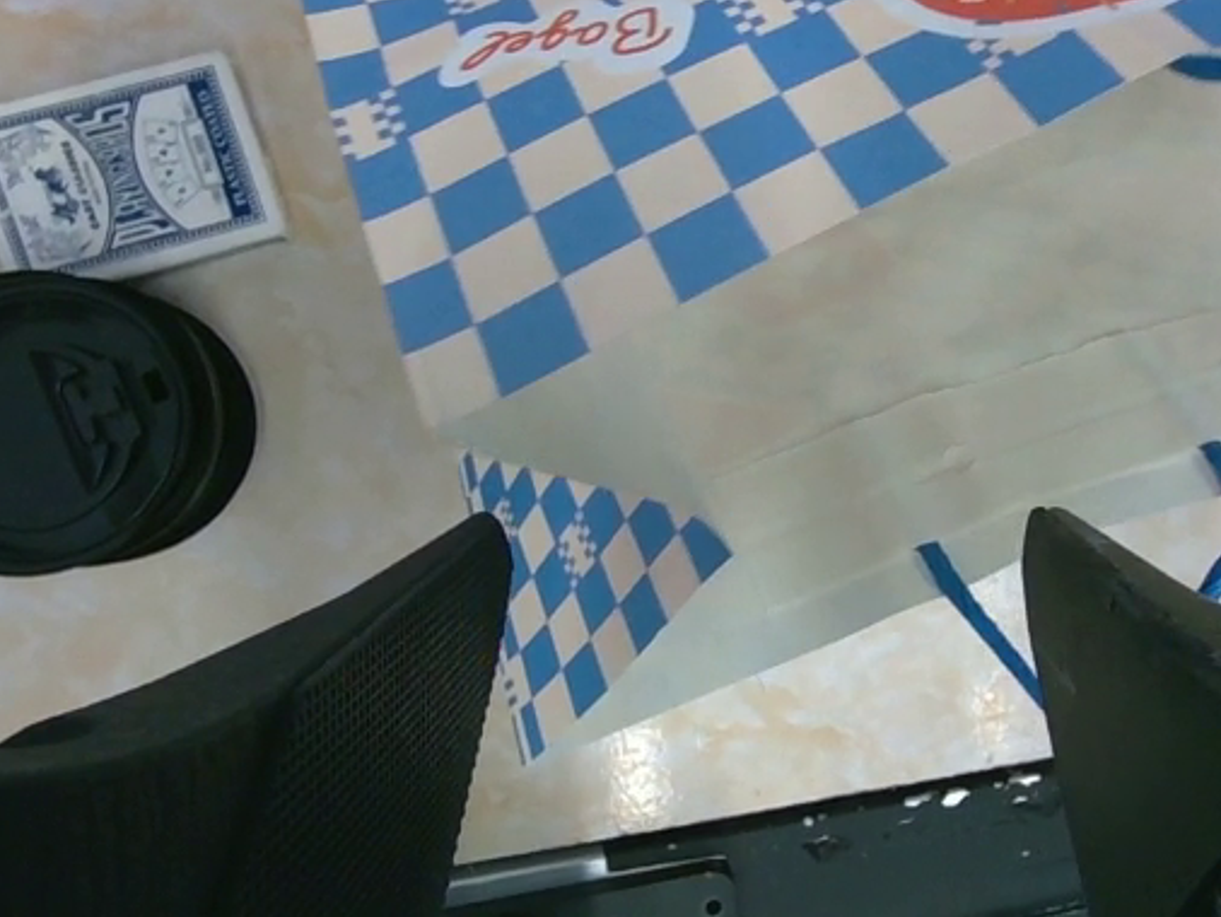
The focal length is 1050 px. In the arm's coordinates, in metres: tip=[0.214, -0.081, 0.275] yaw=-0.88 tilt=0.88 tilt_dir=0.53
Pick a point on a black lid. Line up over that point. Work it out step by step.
Black lid: at (27, 411)
Spot straight below the gripper: (633, 448)
Gap right in the image ~ -0.191 m
Gap up in the image ~ 0.014 m
Image right, in the arm's axes = (cos(yaw), sin(yaw)) = (cos(-0.88), sin(-0.88)) = (0.637, -0.771)
Image up, in the arm's axes = (-sin(yaw), cos(yaw)) = (0.771, 0.637)
Move = gap right * image right + gap up * image up = -0.191 * (0.637, -0.771) + 0.014 * (0.771, 0.637) = (-0.111, 0.156) m
New position = tip + move = (0.214, -0.081) + (-0.111, 0.156) = (0.103, 0.075) m
Length of the move = sqrt((-0.111)**2 + 0.156**2) = 0.191 m
Lined up before moving (within 0.02 m)? 0.191 >= 0.02, so no
